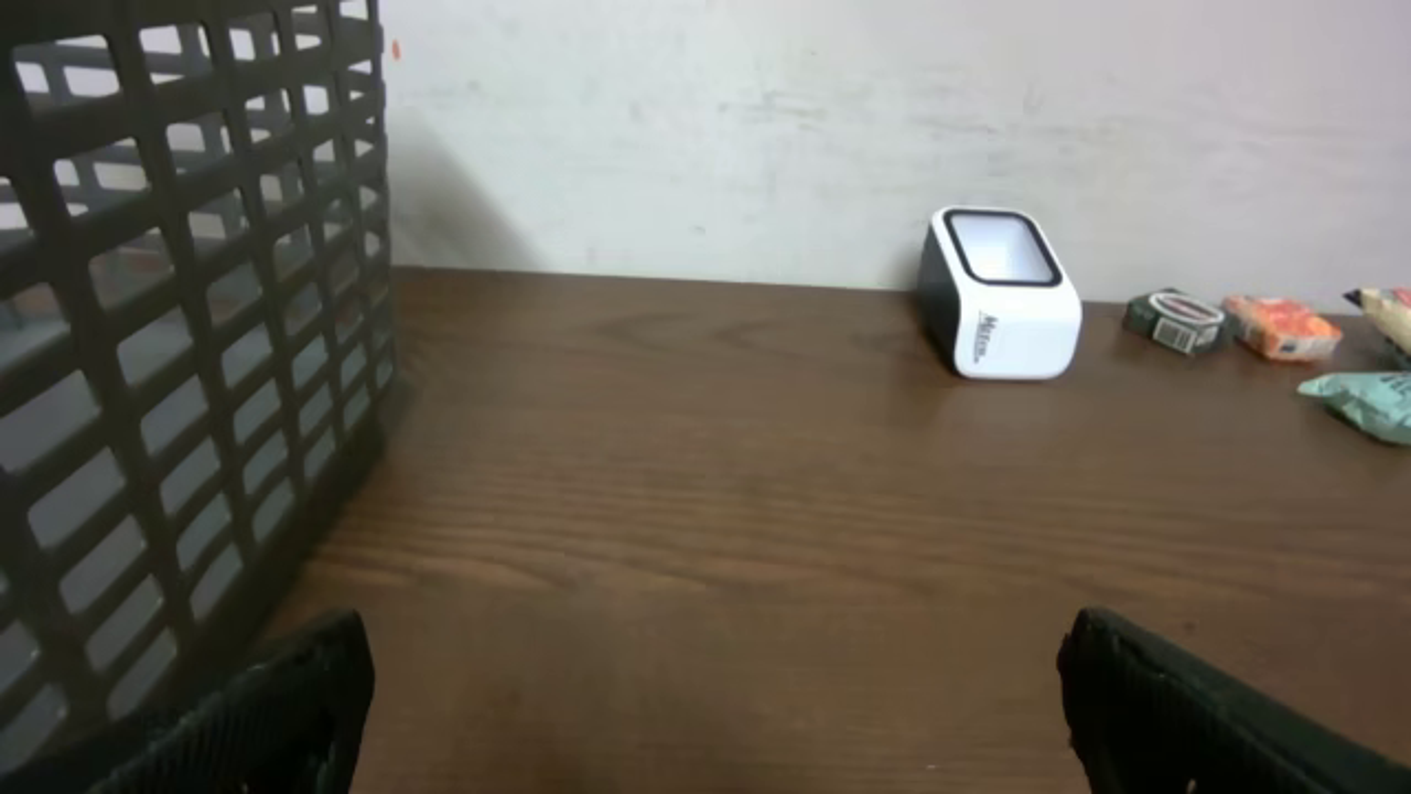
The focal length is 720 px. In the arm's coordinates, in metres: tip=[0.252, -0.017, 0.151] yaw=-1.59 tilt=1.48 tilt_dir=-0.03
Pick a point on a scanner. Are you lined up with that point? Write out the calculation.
Scanner: pixel (1004, 292)
Going straight down, the gripper lands: below the image
Error right in the image: about 0.206 m
Error up in the image: about 0.382 m
Image right, in the arm's axes = (cos(yaw), sin(yaw)) = (cos(-1.59), sin(-1.59)) = (-0.019, -1.000)
Image up, in the arm's axes = (-sin(yaw), cos(yaw)) = (1.000, -0.019)
Move = error right * image right + error up * image up = 0.206 * (-0.019, -1.000) + 0.382 * (1.000, -0.019) = (0.378, -0.213) m
Goal = tip + move = (0.252, -0.017) + (0.378, -0.213) = (0.630, -0.230) m
Length of the move = sqrt(0.378^2 + (-0.213)^2) = 0.434 m
Lined up (within 0.02 m)? 0.434 >= 0.02, so no
